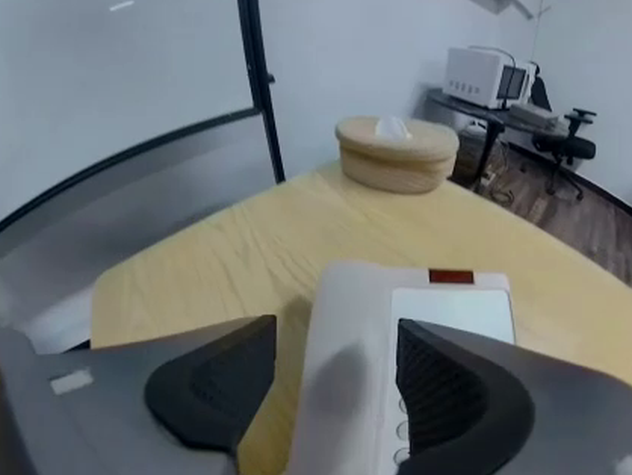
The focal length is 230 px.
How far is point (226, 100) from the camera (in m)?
0.414
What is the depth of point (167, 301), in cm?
23.6
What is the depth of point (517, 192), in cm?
175.3
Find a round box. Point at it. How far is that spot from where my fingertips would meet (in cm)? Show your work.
Where the fingertips would meet: at (327, 323), depth: about 10.7 cm
Round box: at (398, 152), depth: about 32.1 cm
Forward = object depth - fingertip depth = 32.1 - 10.7 = 21.4 cm
Right of the fingertips: about 9.0 cm
Down from the fingertips: about -14.5 cm
Distance = sqrt(forward^2 + right^2 + down^2) = sqrt(21.4^2 + 9.0^2 + (-14.5)^2) = 27.4 cm
